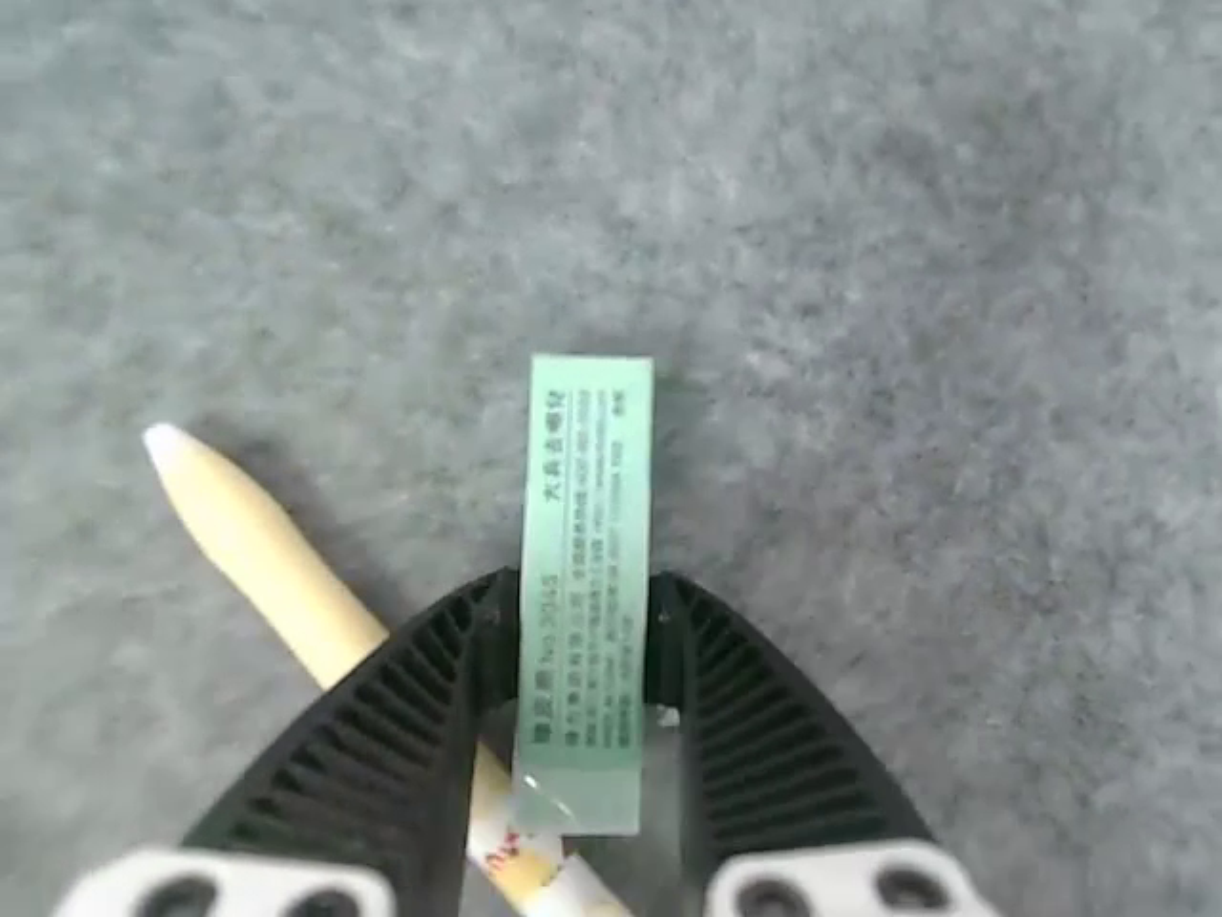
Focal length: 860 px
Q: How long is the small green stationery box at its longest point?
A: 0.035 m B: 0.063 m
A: B
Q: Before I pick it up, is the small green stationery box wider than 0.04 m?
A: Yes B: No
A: B
